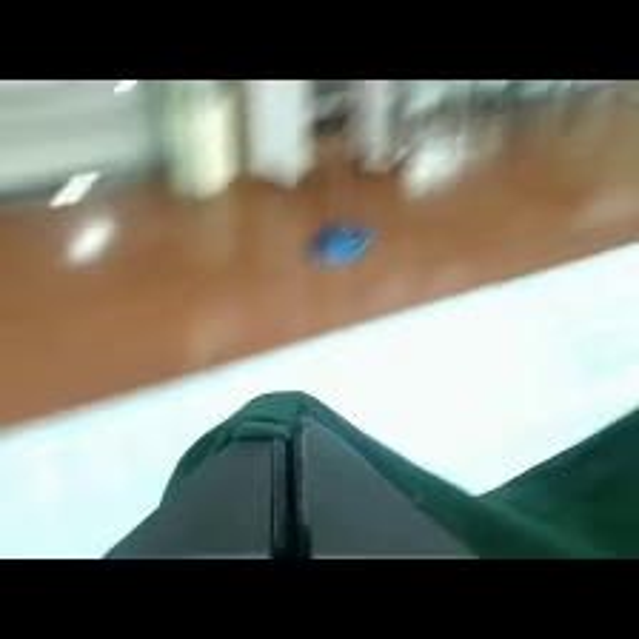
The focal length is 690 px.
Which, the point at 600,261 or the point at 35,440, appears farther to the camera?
the point at 600,261

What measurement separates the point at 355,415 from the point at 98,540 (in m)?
0.388

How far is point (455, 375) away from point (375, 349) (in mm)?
134

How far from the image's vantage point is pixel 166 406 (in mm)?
1006

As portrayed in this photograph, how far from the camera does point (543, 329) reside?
1159 mm

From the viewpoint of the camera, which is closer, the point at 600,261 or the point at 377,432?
the point at 377,432

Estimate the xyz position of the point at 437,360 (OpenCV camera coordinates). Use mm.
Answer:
(223, 48, 1094)

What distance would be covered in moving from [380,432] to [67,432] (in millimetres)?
442

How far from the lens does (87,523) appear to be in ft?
2.761

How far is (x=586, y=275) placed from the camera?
1293 mm

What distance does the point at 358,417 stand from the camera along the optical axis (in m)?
0.992

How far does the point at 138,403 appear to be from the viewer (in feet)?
3.312

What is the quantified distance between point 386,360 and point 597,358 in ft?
1.121

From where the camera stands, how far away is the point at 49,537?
2.704 feet

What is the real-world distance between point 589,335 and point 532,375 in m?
0.161

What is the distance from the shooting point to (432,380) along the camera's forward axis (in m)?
1.055

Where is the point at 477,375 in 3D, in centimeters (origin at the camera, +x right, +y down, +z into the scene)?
(28.0, 6.9, 106.7)

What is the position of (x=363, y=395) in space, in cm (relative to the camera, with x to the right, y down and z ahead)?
(9.9, 9.7, 102.8)

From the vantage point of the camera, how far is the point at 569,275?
1291mm

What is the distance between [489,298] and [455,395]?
0.275 m
